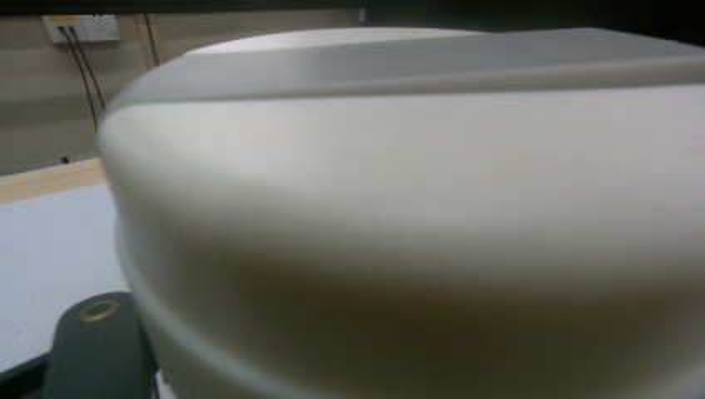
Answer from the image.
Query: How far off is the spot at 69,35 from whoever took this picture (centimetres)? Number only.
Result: 100.7
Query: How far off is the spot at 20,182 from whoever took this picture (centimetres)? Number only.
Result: 31.9
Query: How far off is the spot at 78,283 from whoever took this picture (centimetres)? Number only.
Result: 19.9
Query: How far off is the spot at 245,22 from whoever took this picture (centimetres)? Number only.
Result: 131.7
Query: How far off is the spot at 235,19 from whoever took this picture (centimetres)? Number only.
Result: 129.0
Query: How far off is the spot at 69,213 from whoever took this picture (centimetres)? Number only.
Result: 25.1
